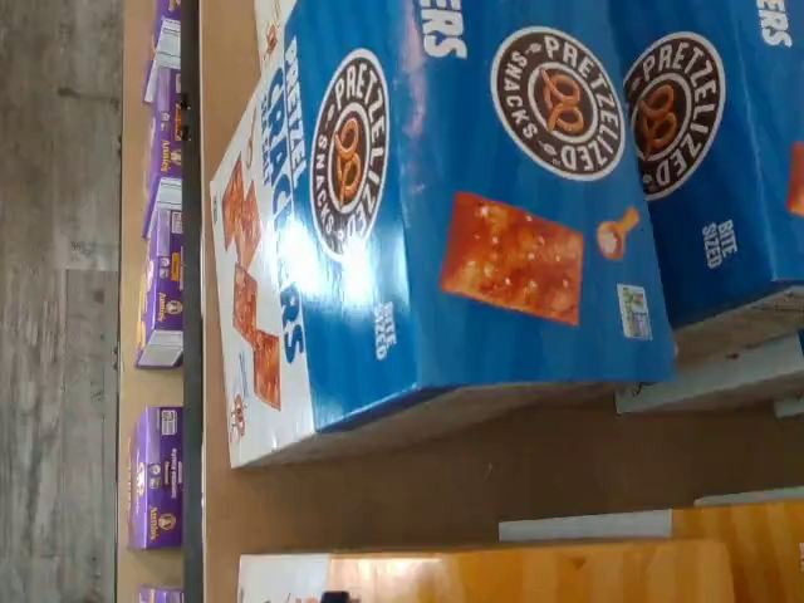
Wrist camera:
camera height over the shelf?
Roughly 35.5 cm
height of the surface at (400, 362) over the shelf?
Roughly 20.2 cm
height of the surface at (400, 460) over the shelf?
Roughly 0.0 cm
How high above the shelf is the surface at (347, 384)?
Roughly 16.5 cm
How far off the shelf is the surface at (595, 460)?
Roughly 0.0 cm
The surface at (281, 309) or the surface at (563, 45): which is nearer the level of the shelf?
The surface at (281, 309)
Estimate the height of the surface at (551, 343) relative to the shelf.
Roughly 21.7 cm
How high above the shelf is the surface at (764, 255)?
Roughly 20.6 cm
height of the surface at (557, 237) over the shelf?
Roughly 21.7 cm
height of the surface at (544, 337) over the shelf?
Roughly 21.7 cm
